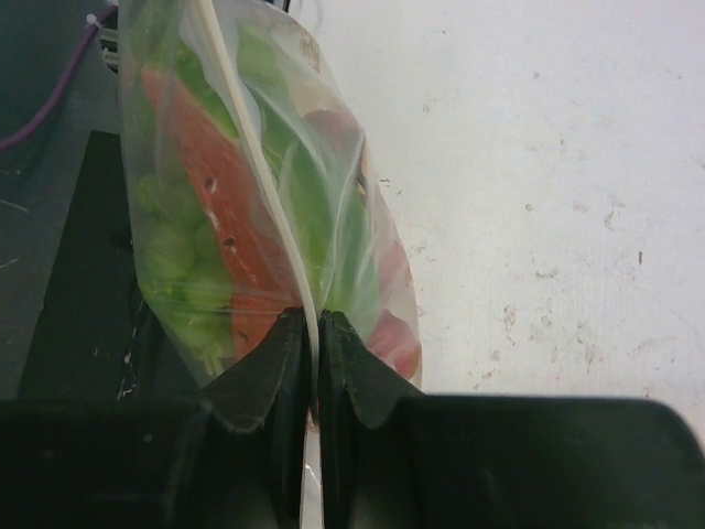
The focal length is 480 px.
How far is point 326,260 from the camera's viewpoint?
14.8 centimetres

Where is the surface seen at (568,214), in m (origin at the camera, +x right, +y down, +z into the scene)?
(0.192, -0.045, 0.436)

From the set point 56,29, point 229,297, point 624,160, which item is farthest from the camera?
point 624,160

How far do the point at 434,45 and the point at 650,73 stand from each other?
22.3 cm

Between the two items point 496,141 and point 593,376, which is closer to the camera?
point 593,376

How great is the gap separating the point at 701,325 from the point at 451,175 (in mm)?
255

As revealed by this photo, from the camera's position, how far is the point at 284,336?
0.385ft

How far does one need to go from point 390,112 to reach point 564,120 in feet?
0.550

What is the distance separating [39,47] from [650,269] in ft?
1.850

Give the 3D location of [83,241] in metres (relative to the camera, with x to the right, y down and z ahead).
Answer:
(-0.206, -0.017, 0.352)

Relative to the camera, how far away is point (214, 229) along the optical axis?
0.148 m

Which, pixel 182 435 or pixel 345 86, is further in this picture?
pixel 345 86

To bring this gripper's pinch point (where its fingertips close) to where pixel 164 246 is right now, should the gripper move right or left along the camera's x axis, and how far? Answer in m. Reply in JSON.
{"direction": "left", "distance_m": 0.050}

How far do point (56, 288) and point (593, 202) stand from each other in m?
0.455

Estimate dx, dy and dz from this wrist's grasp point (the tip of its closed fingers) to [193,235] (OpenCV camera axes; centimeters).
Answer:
(-3.9, -2.7, 0.3)

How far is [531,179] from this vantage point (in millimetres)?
439

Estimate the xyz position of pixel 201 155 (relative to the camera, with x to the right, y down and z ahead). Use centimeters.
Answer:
(-4.7, -3.4, 14.6)

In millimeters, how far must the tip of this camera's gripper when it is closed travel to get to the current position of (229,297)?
28

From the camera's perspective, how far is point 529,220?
42.8 centimetres

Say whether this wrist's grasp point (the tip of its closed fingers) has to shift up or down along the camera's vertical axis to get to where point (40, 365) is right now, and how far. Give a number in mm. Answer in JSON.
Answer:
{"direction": "down", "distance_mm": 54}

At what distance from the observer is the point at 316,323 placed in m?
0.130

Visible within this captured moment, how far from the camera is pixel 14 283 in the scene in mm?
340

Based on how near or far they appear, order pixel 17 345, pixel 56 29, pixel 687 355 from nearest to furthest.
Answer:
pixel 17 345, pixel 56 29, pixel 687 355

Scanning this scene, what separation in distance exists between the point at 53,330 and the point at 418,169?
317mm

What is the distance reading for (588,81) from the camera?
1.562ft

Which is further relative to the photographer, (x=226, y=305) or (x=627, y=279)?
(x=627, y=279)

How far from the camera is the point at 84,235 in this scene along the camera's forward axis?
1.157ft
